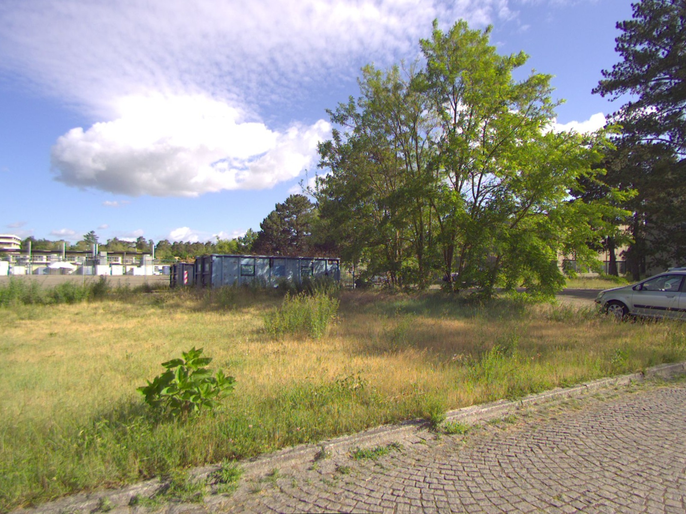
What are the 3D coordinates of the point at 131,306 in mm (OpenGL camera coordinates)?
(-6497, -1442, -12788)

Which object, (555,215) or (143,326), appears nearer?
(143,326)

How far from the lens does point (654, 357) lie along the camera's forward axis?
7136 mm

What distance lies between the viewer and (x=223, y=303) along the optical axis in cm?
1348

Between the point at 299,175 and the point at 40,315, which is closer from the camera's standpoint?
the point at 40,315

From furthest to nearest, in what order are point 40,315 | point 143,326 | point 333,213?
point 333,213 → point 40,315 → point 143,326

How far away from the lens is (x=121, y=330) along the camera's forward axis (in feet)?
29.6

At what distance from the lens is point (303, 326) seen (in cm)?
878

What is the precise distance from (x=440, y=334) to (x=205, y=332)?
5106mm

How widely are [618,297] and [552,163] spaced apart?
414 centimetres

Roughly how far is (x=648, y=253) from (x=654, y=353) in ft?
192

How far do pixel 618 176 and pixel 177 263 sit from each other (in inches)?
1037

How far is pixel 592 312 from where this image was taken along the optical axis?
1148 cm

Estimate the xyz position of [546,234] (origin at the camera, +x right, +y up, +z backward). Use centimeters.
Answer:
(658, 70, -1385)

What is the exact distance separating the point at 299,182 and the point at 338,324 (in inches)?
481

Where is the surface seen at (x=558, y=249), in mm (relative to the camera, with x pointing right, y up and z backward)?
(7204, 228, -14331)

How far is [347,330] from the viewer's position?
9.08 meters

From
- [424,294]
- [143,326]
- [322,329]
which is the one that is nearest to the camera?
[322,329]

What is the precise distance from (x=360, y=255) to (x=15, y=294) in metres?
12.3

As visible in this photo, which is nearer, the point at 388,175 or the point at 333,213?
the point at 333,213

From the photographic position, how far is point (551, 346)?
297 inches

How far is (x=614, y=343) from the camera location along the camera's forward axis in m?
6.94

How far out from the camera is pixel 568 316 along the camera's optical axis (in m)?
11.5
